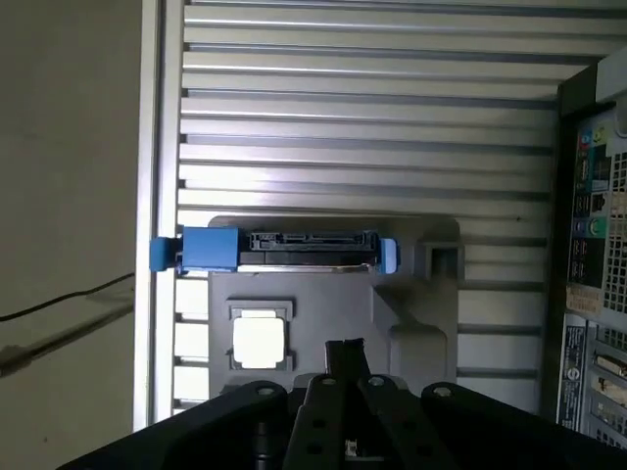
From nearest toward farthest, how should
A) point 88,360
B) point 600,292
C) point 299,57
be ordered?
point 600,292 → point 299,57 → point 88,360

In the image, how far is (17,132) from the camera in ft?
3.826

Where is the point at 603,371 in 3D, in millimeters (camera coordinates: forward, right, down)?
(298, 227, 106)

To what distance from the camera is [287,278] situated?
0.334m

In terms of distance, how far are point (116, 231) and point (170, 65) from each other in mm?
970

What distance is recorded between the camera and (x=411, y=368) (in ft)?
0.643

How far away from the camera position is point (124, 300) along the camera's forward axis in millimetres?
1174

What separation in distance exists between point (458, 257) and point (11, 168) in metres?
1.377

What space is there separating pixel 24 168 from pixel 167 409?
117.5 cm

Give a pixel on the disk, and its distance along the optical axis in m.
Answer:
[293, 251], 0.187 m

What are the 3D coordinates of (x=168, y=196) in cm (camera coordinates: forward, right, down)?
(34.2, -13.2, -3.7)

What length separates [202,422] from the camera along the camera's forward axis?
0.084 meters

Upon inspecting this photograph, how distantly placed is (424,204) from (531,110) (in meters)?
0.124

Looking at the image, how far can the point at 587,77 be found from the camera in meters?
0.285

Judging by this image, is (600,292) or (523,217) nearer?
(600,292)

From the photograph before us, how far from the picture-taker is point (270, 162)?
0.341m

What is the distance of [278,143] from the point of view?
33.9cm

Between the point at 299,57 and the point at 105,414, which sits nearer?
the point at 299,57
